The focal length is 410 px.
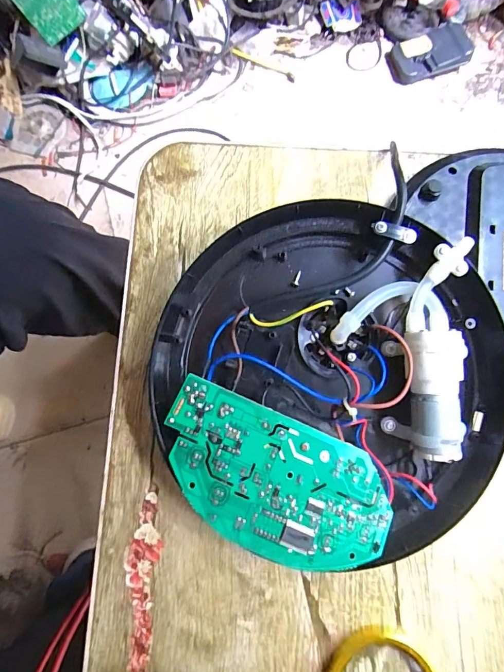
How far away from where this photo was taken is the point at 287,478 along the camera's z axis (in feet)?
0.802

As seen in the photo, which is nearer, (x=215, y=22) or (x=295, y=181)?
(x=295, y=181)

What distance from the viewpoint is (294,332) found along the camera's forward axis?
0.895 ft

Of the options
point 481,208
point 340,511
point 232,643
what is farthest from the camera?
point 481,208

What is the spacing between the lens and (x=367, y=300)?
0.256 m

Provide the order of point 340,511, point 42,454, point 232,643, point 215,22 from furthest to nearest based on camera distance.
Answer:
1. point 215,22
2. point 42,454
3. point 232,643
4. point 340,511

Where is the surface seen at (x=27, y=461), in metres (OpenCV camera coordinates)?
(-0.387, 0.214, 0.766)

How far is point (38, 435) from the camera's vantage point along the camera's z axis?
77.0 centimetres

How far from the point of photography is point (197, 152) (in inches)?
13.18

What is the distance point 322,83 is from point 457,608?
99.9 cm

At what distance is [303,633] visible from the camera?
0.871 feet

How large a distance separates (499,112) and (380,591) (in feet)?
3.414

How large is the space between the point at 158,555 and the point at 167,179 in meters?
0.275

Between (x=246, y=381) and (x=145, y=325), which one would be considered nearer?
(x=246, y=381)

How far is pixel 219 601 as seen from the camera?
0.889 ft

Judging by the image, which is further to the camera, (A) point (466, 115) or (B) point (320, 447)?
(A) point (466, 115)

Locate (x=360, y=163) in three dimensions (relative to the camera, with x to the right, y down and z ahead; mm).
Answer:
(93, -148, 327)

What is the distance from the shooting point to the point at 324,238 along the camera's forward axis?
274mm

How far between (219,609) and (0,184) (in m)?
0.328

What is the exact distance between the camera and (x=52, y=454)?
765 mm

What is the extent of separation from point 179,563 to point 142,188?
273mm

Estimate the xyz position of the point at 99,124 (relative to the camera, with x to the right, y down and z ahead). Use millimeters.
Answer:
(-323, -457, 869)

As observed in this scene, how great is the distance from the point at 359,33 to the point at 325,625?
1.111m
